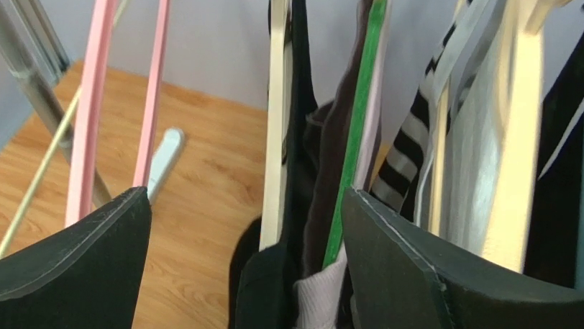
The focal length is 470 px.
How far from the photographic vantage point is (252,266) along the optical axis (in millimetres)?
184

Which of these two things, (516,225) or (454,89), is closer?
(516,225)

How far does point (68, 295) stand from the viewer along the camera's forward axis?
8.0cm

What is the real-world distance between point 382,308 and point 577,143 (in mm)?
263

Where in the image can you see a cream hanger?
[274,70]

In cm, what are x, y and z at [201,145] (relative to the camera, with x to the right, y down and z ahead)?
(-15.1, -3.2, 75.7)

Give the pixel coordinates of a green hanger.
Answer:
(356, 124)

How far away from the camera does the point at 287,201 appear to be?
19.8cm

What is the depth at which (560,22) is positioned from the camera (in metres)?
0.508

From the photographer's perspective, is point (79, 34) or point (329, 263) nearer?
point (329, 263)

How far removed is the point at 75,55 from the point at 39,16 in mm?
100

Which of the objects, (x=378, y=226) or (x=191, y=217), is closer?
(x=378, y=226)

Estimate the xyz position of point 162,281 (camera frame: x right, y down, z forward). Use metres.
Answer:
(-0.180, 0.160, 0.630)

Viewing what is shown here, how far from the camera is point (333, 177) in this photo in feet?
0.745

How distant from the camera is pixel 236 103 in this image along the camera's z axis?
31.84 inches

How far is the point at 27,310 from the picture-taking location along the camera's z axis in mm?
65

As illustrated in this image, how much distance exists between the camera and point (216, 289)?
62.9 centimetres

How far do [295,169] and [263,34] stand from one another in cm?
47.4

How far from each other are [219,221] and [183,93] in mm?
266
